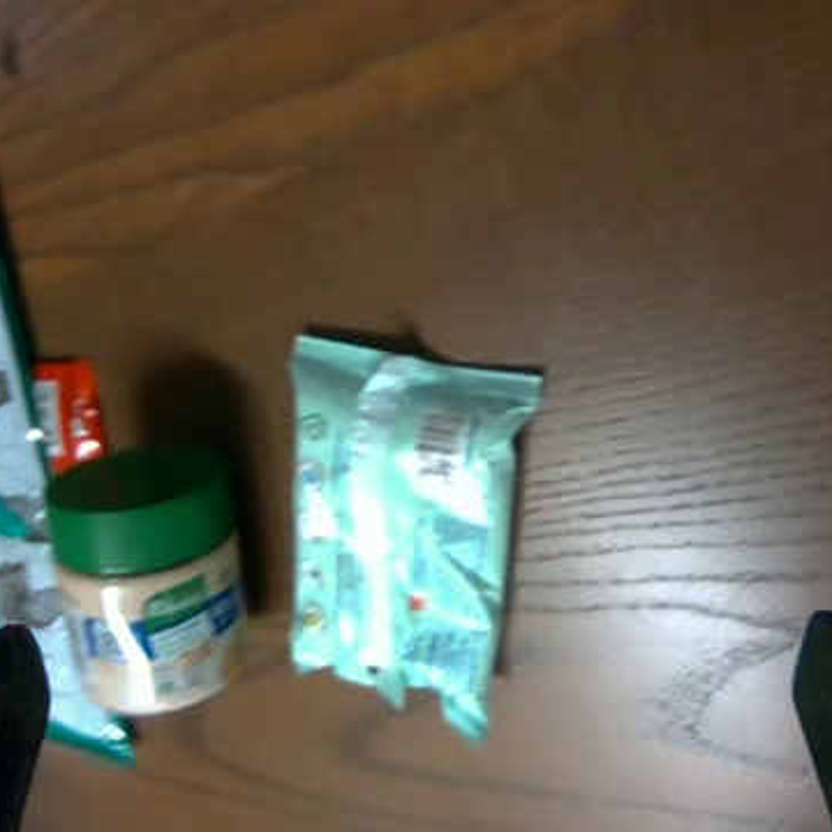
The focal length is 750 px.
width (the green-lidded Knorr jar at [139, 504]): 6.0 centimetres
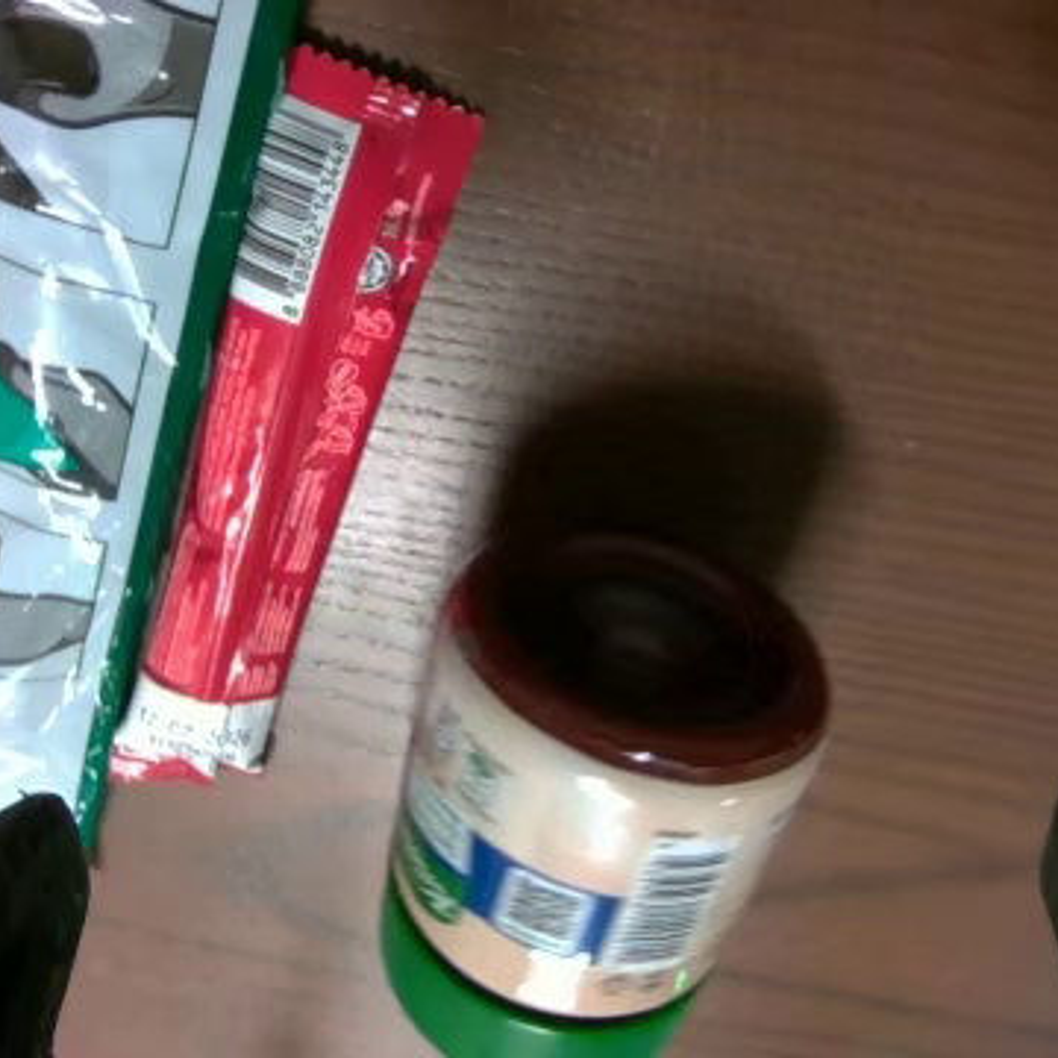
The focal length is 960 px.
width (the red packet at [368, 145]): 2.8 centimetres
